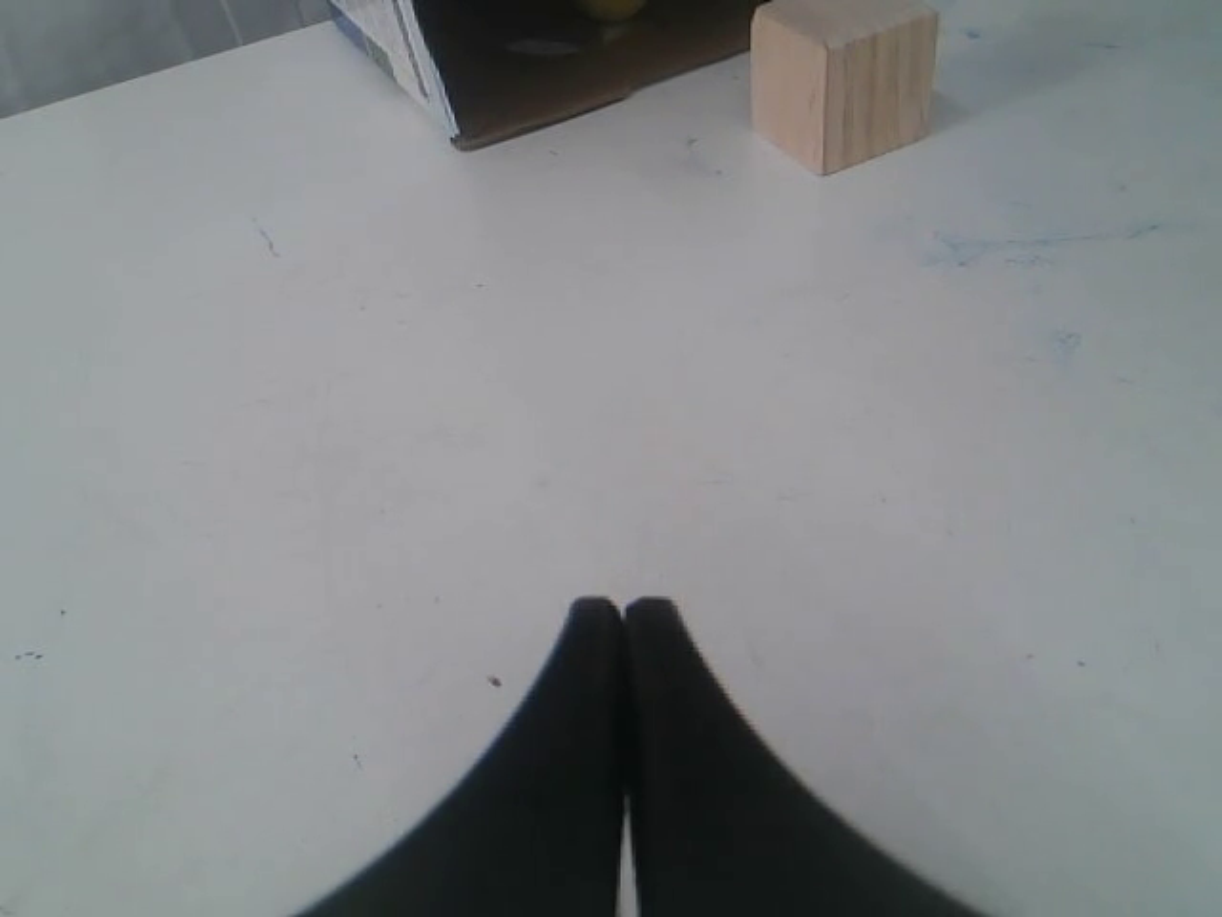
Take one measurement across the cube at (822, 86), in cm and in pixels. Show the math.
Real size ≈ 8.4 cm
Edges: (751, 86), (930, 86)
Apparent size = 930 - 751 = 179 px
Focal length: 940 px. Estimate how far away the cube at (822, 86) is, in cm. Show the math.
Depth = focal length * real size / apparent size = 940 * 8.4 / 179 = 44.1 cm
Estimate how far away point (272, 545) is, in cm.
31.1
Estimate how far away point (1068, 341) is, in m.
0.34
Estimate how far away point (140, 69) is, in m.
0.66
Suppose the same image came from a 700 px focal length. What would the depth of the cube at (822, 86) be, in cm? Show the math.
Depth = focal length * real size / apparent size = 700 * 8.4 / 179 = 32.8 cm
